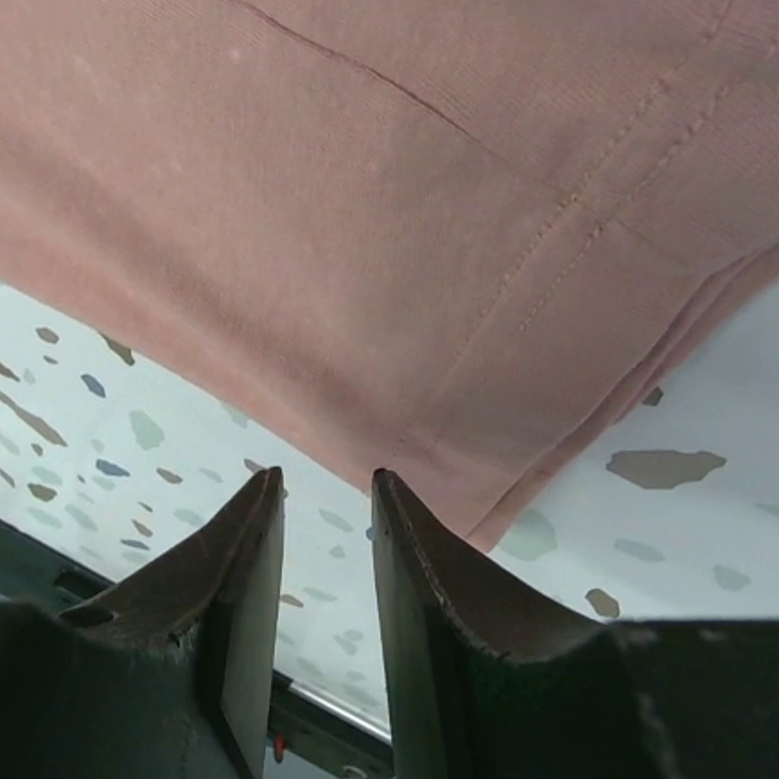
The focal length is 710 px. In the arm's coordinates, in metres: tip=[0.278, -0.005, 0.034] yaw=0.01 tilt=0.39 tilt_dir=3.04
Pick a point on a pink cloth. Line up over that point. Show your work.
Pink cloth: pixel (422, 209)
Spot straight below the gripper: (368, 400)
Error right in the image ≈ 0.009 m
Error up in the image ≈ 0.054 m
Image right, in the arm's axes = (cos(yaw), sin(yaw)) = (cos(0.01), sin(0.01)) = (1.000, 0.010)
Image up, in the arm's axes = (-sin(yaw), cos(yaw)) = (-0.010, 1.000)
Move = error right × image right + error up × image up = 0.009 × (1.000, 0.010) + 0.054 × (-0.010, 1.000) = (0.008, 0.054) m
Target = tip + move = (0.278, -0.005) + (0.008, 0.054) = (0.286, 0.049) m
Length of the move = √(0.008² + 0.054²) = 0.055 m
Lined up already (within 0.02 m)? 0.055 ≥ 0.02, so no
